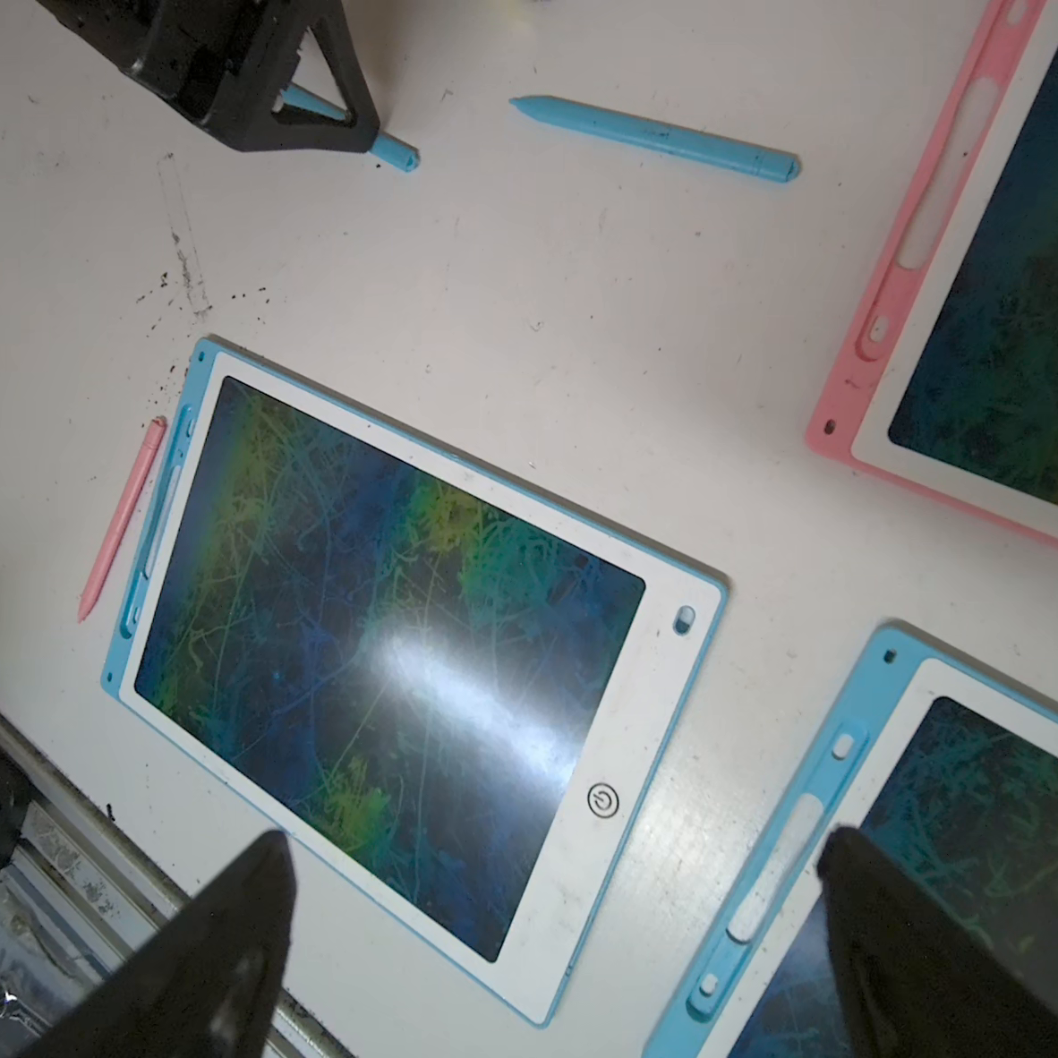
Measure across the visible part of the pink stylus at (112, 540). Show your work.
Real size ≈ 12.4 cm
Edge pixels: (80, 621), (162, 417)
Size in the image = sqrt((162 - 80)^2 + (621 - 417)^2) = 220 px
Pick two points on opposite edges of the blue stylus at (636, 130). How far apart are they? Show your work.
Real size ≈ 12.1 cm
Edge pixels: (512, 99), (799, 171)
Size in the image = sqrt((799 - 512)^2 + (171 - 99)^2) = 296 px
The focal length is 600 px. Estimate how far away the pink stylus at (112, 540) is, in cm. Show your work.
Distance from the camera = focal length * real size / size in the image = 600 * 12.4 / 220 = 33.8 cm
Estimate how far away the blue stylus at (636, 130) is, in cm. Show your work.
Distance from the camera = focal length * real size / size in the image = 600 * 12.1 / 296 = 24.5 cm
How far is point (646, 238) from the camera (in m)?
0.237
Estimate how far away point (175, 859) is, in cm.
32.3
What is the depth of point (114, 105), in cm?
33.5
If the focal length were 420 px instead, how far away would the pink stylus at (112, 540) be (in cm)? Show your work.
Distance from the camera = focal length * real size / size in the image = 420 * 12.4 / 220 = 23.7 cm
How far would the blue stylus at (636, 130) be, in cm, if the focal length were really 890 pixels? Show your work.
Distance from the camera = focal length * real size / size in the image = 890 * 12.1 / 296 = 36.4 cm
